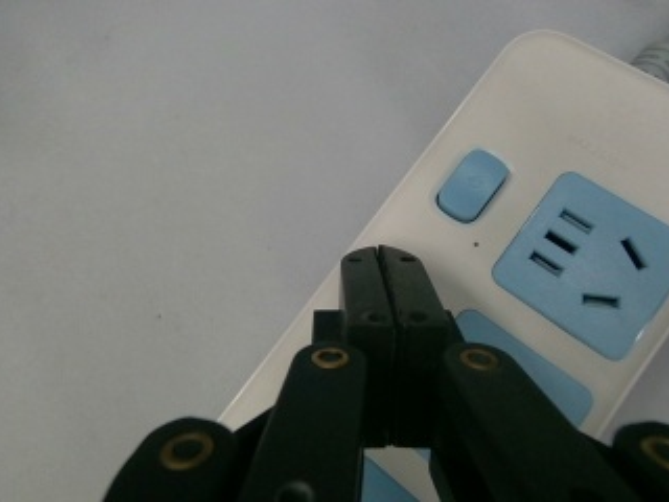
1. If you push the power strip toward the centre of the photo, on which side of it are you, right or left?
right
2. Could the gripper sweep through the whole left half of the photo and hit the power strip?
no
